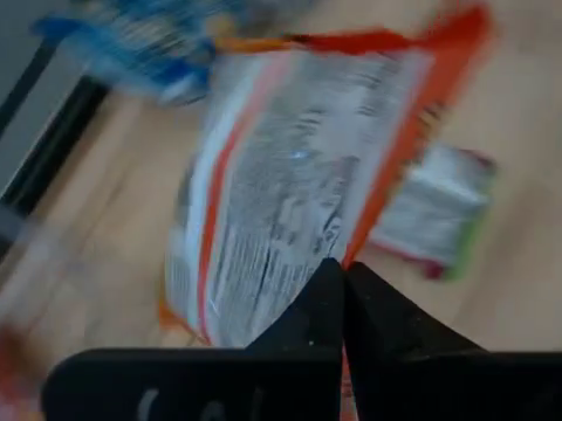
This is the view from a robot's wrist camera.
Q: Is the spot at (557, 322) less than 70 centimeters away from where the picture was taken?
A: yep
Q: How far does the spot at (553, 150) lie from the point of view of this shot?
A: ~30.6 centimeters
Q: Now find how far the spot at (61, 282) is from the spot at (557, 322).
A: ~43.5 centimeters
Q: Estimate how far from the lens the spot at (116, 290) is.
A: ~35.5 centimeters
Q: the depth at the spot at (105, 107)?
A: ~38.4 centimeters
Q: What's the camera's distance to the spot at (61, 282)?
A: ~36.5 centimeters
Q: how far away is the spot at (169, 107) from the spot at (553, 150)
A: ~35.0 centimeters
